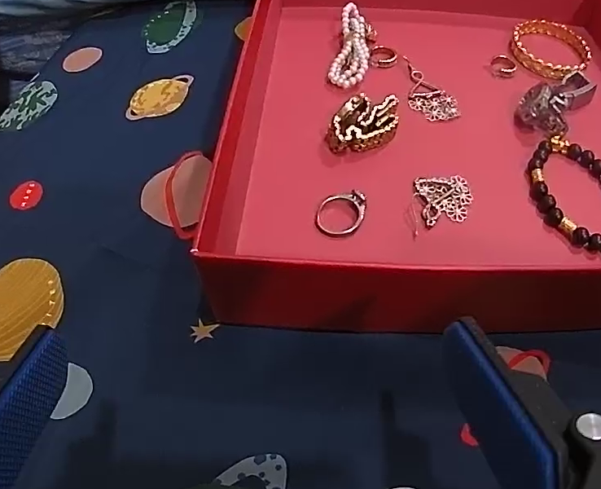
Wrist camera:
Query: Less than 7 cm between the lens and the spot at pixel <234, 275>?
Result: No
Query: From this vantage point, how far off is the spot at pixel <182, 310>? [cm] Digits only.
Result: 19.4
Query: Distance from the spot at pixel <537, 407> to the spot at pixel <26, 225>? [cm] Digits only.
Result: 22.9
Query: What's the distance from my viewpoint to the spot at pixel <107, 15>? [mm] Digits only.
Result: 340
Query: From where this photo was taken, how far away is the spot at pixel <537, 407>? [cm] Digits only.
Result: 7.9
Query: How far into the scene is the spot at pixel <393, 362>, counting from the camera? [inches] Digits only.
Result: 7.0
